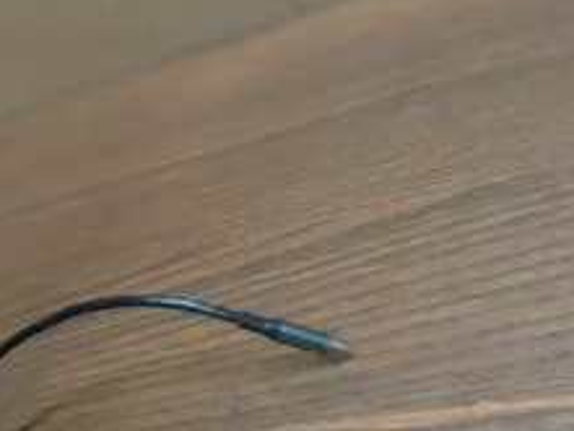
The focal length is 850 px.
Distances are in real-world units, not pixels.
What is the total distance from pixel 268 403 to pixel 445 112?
19.0 centimetres

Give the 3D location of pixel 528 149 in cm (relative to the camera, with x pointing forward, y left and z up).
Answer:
(39.7, -10.9, 3.1)

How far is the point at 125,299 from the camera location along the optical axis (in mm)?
429

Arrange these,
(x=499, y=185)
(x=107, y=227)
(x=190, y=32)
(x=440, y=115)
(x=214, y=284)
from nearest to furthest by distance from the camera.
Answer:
(x=499, y=185) → (x=214, y=284) → (x=440, y=115) → (x=107, y=227) → (x=190, y=32)

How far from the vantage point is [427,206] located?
15.54 inches

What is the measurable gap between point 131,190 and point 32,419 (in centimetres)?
17.5

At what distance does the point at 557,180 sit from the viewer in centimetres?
37.4

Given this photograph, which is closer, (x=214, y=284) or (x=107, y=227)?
(x=214, y=284)

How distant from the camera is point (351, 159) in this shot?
45.0 cm

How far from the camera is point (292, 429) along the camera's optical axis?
0.325 m

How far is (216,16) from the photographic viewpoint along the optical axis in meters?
0.642

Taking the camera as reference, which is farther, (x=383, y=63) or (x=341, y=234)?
(x=383, y=63)

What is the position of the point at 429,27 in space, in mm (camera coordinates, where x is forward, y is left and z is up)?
(530, -88, 118)

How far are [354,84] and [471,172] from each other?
0.437 ft

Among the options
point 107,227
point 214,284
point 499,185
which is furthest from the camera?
point 107,227

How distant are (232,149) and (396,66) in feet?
0.360

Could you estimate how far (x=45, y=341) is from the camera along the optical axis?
1.425 ft

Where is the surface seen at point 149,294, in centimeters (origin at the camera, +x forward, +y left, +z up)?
(42.6, 7.0, -4.0)

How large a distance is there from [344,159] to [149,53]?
27.8cm

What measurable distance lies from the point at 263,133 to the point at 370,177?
0.329ft

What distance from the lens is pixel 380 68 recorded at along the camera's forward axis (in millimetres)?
513

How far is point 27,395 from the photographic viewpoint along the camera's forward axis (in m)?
0.403

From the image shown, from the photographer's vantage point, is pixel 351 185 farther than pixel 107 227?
No
